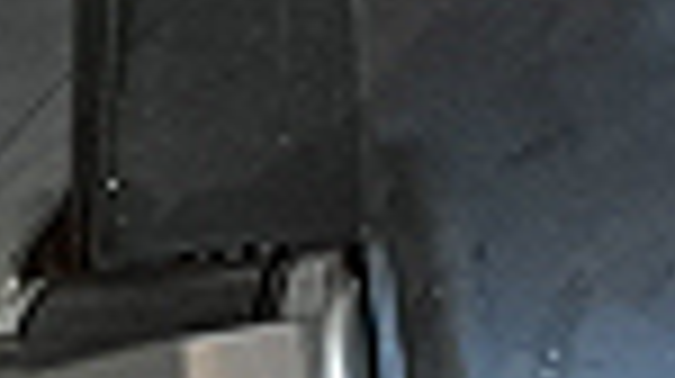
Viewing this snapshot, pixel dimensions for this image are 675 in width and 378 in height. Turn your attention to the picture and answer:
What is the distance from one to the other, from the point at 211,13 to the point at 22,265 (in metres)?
0.202

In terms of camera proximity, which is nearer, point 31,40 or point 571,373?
point 571,373

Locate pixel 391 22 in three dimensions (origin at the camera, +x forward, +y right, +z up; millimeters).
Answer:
(439, 29, 93)

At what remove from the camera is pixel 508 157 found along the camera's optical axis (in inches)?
16.10

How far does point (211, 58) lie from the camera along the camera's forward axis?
1.649 feet

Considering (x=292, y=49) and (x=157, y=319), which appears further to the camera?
(x=292, y=49)

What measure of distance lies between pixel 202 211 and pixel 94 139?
9.1cm

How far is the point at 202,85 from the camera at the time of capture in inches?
19.60

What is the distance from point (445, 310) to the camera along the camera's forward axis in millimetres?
403

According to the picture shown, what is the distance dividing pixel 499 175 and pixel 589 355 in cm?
9.5

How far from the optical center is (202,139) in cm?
48.7

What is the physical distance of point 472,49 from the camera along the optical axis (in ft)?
1.391

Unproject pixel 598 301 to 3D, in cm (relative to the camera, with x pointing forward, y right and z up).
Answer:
(38.6, 12.2, -5.3)

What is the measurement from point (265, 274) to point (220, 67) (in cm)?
18.9

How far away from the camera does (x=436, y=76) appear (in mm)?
427

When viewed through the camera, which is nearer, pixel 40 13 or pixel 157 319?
pixel 157 319

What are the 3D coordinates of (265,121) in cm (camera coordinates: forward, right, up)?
(47.9, -4.5, 4.1)

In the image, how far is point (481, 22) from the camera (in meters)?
0.426

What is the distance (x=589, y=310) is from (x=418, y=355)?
0.275 ft

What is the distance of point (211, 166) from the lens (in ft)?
1.573

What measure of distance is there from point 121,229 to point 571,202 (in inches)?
10.38
